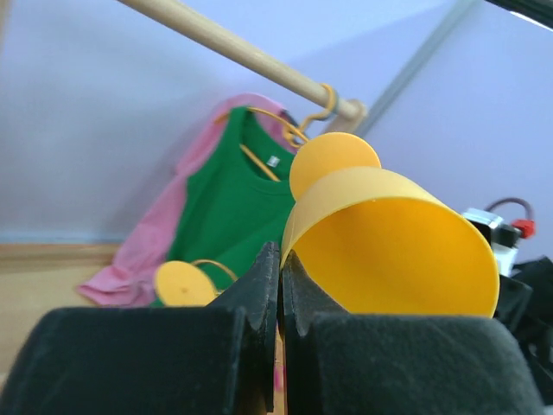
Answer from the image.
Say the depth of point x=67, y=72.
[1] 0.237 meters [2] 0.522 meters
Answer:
[2]
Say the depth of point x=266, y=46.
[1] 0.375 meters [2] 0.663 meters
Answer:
[2]
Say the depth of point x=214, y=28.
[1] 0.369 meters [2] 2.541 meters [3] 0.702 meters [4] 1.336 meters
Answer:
[1]
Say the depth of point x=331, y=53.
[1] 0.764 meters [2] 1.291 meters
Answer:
[1]
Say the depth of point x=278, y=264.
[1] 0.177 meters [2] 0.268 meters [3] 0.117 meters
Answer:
[3]
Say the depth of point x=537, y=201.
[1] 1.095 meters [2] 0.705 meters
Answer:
[2]
